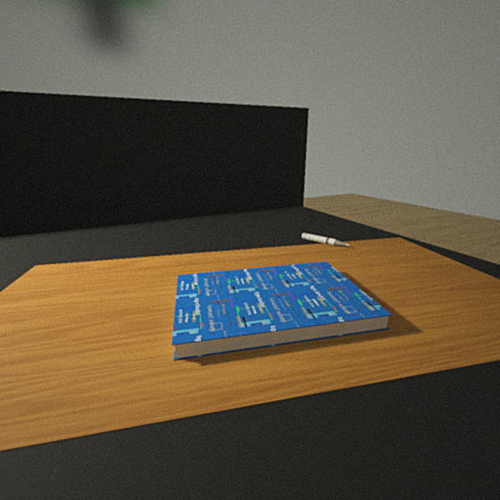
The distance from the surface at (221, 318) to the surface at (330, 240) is 32.8 centimetres.
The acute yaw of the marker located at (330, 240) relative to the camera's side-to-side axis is 40 deg.
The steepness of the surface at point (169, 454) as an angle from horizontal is 0 deg.
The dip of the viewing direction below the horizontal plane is 20 deg.
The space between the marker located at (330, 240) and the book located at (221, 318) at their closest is 12.5 centimetres.
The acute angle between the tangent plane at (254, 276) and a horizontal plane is 0 deg.
